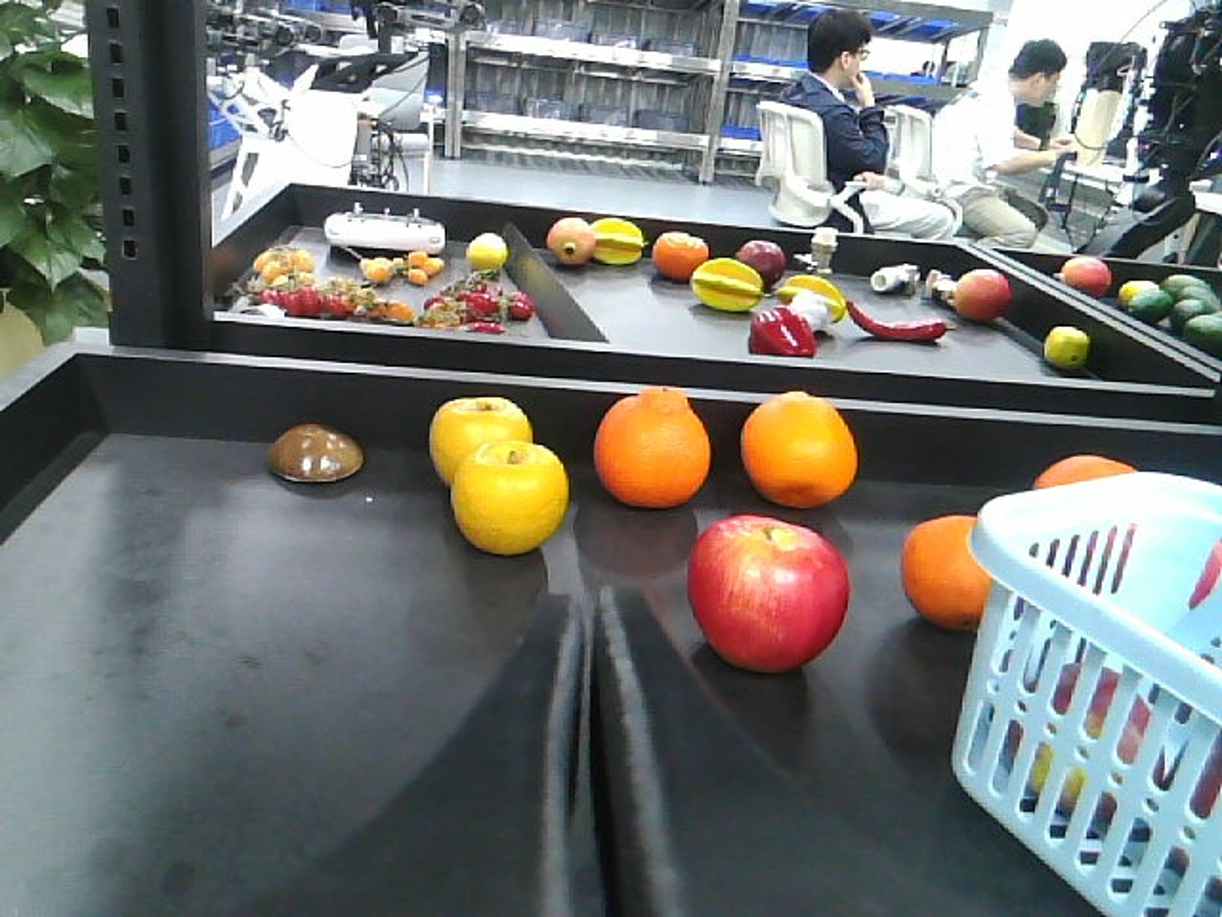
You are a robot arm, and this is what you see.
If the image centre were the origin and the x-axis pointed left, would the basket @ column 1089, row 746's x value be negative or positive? Negative
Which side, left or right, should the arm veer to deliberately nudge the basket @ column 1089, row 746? Right
